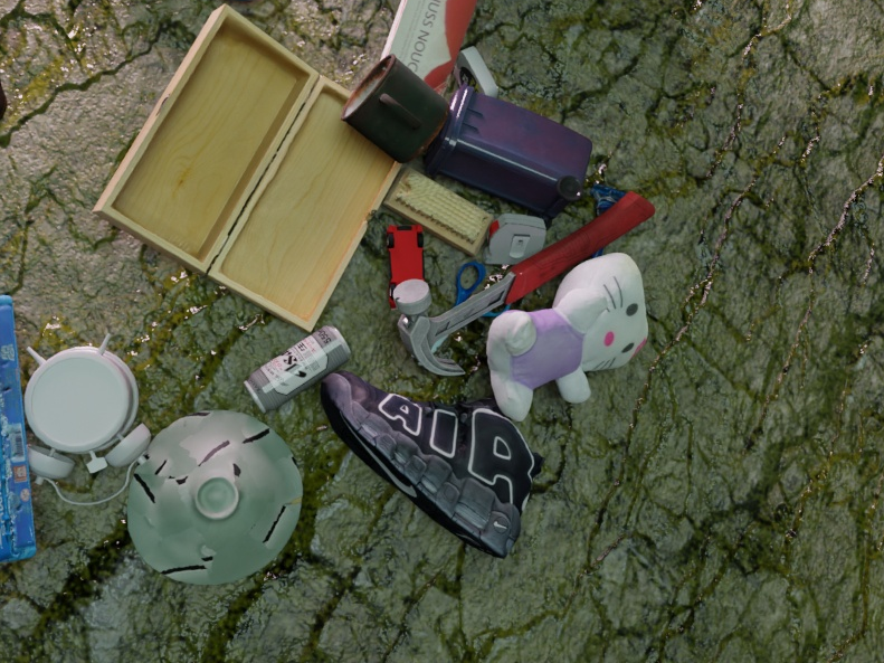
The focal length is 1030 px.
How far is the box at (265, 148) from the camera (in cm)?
106.1
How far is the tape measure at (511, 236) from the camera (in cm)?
109.8
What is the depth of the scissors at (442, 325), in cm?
109.7
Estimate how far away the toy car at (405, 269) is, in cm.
109.0
